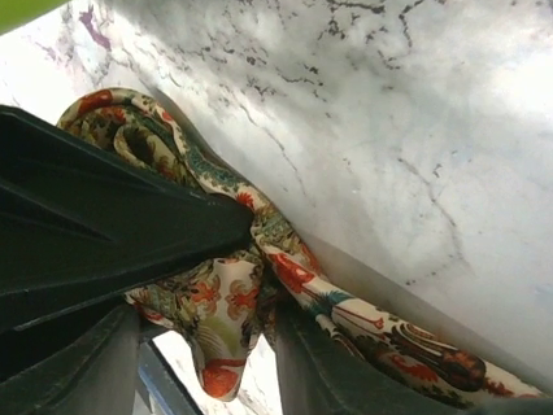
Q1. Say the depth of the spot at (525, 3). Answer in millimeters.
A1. 71 millimeters

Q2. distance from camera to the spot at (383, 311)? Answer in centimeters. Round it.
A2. 11 centimeters

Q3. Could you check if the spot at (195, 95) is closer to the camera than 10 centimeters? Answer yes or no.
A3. No

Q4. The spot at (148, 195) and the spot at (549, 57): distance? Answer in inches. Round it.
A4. 4 inches

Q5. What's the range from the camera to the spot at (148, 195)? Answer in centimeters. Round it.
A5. 14 centimeters

